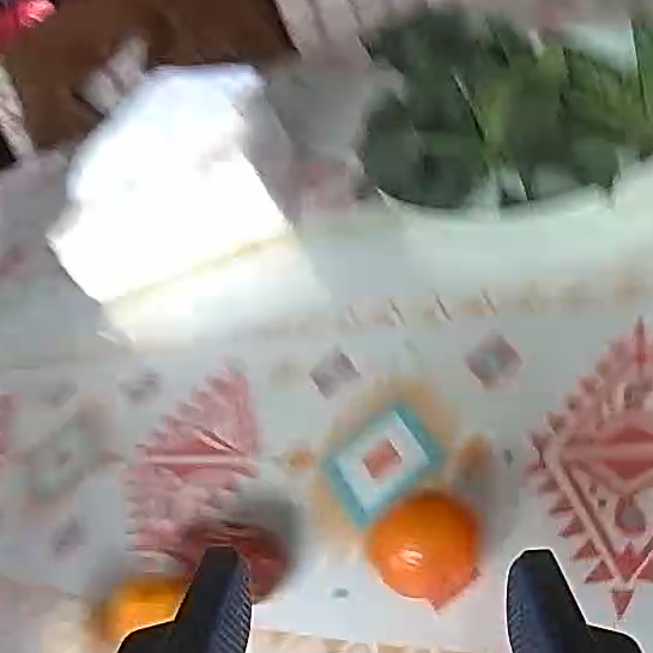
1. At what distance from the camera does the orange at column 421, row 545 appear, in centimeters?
roughly 20.3 cm
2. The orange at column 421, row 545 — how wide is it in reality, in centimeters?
roughly 3.2 cm
